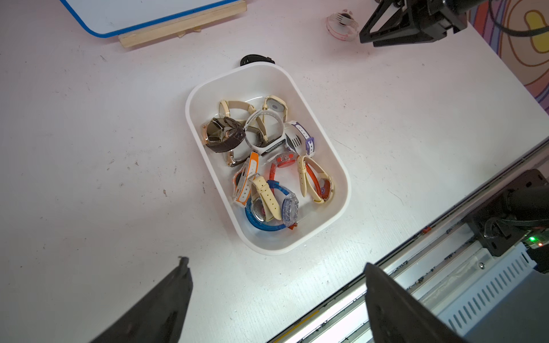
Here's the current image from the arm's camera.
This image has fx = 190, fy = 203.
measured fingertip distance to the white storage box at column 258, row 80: 0.292m.
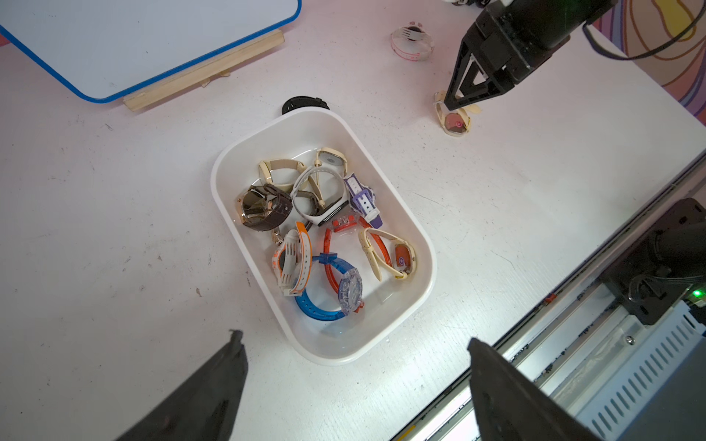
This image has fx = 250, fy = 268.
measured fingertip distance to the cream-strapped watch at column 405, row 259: 0.202m.
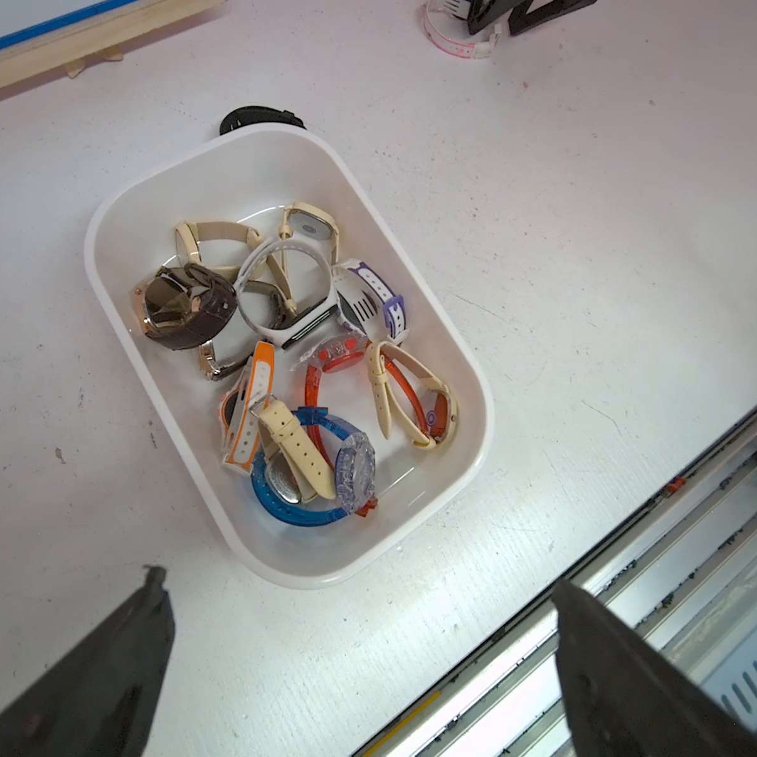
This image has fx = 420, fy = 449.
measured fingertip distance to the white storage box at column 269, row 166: 0.278m.
